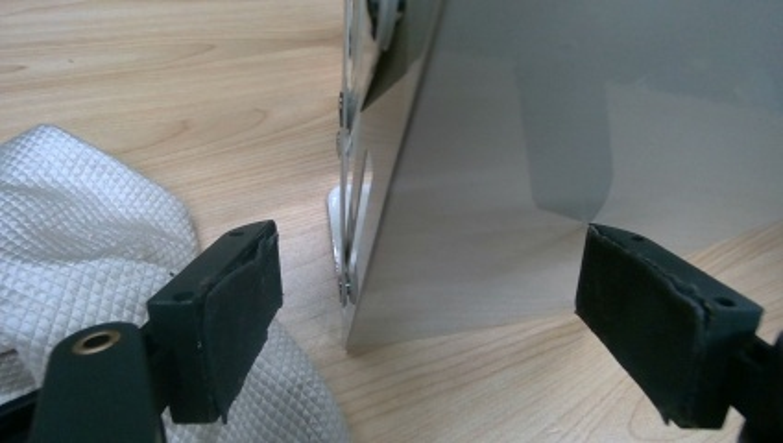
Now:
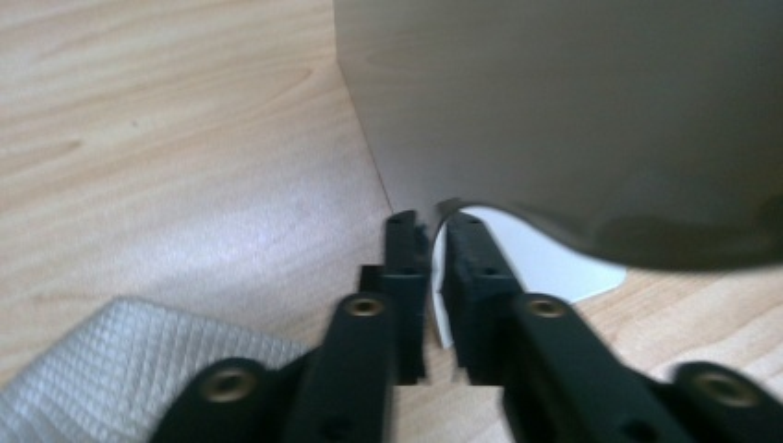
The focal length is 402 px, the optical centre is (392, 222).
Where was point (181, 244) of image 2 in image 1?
[87, 135]
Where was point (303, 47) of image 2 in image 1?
[212, 32]
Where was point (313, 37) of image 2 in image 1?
[220, 27]
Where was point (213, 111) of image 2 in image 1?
[133, 61]
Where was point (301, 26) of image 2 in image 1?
[214, 20]
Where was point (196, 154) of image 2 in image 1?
[114, 84]
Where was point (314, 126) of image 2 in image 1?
[207, 78]
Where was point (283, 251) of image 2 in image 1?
[163, 147]
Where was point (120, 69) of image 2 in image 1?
[69, 28]
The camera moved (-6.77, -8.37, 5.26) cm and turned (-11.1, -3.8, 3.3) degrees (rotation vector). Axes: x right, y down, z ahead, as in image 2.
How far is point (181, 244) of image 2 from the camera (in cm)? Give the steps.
In image 1: (87, 135)
Lens distortion: small
Corrected for the turn = (87, 135) rotated by (11.1, 3.8, -3.3) degrees = (105, 73)
Disparity in y = 73 - 244 = -171 px
Pixels from centre = 73 - 222 = -149 px
Depth = (focal length * move down - pixels from centre * move ahead) / disparity = (402 * (-8.37) - (-149) * 5.26) / (-171) = (-3364.74 - (-783.74)) / (-171) = -2581 / (-171) = 15.1 cm
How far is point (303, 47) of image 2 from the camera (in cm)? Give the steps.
In image 1: (212, 32)
Lens distortion: small
Corrected for the turn = (212, 32) rotated by (11.1, 3.8, -3.3) degrees = (211, -55)
Disparity in y = -55 - 47 = -102 px
Pixels from centre = -55 - 222 = -277 px
Depth = (focal length * move down - pixels from centre * move ahead) / disparity = (402 * (-8.37) - (-277) * 5.26) / (-102) = (-3364.74 - (-1457.02)) / (-102) = -1907.72 / (-102) = 18.7 cm
